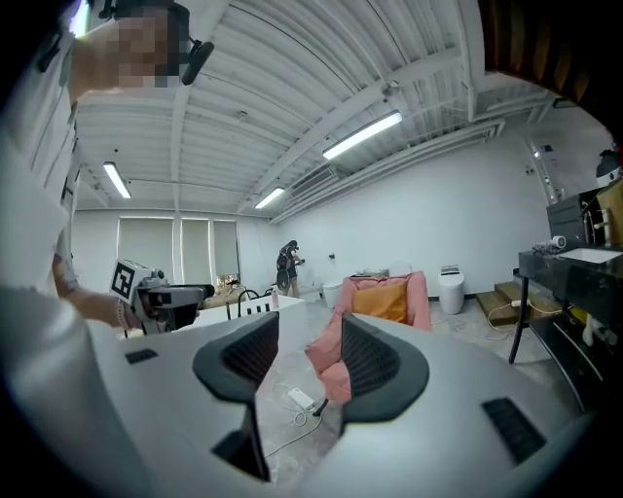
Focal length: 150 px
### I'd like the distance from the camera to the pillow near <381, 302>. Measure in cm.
85.0 cm.

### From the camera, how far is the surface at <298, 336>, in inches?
61.7 in.

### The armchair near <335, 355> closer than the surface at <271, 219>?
Yes.

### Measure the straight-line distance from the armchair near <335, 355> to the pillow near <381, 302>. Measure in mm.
427 mm.

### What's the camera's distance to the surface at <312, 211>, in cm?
412.0 cm.

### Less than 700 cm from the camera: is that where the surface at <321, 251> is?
Yes.

